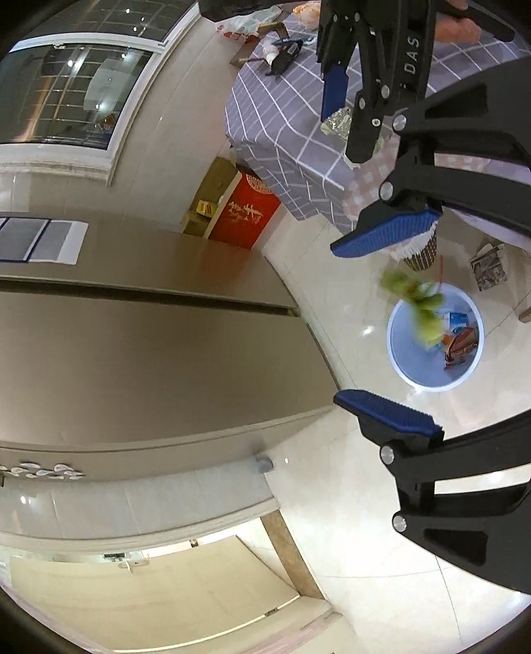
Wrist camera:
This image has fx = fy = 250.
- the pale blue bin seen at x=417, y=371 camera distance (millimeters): 566
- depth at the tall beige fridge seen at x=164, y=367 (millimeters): 597
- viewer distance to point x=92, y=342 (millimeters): 507
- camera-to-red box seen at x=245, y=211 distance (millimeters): 1265
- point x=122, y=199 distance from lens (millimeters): 1103
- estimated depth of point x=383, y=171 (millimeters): 227
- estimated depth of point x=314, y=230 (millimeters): 1106
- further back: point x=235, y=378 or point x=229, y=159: point x=229, y=159
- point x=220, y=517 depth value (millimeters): 970
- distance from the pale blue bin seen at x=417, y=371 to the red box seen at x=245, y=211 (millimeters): 1138
